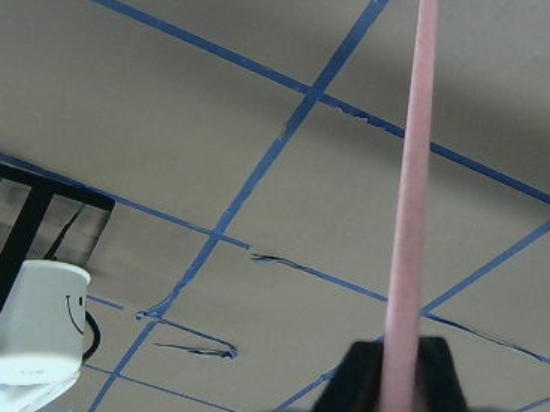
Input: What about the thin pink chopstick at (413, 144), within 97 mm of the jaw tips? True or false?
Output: True.
